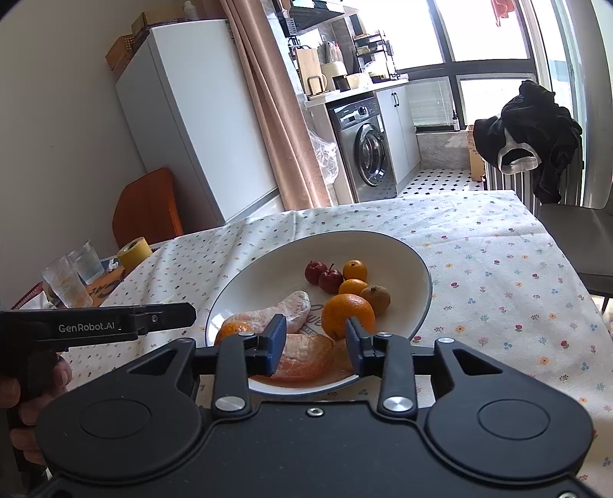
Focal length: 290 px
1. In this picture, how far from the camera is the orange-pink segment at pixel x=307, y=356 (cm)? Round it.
20 cm
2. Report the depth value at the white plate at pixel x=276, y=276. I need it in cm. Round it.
32 cm
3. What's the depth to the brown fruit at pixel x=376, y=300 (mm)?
232 mm
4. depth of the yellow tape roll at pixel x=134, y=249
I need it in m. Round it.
0.53 m
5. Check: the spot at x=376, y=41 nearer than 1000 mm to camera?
No
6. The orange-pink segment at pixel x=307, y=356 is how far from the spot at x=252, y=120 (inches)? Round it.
45 in
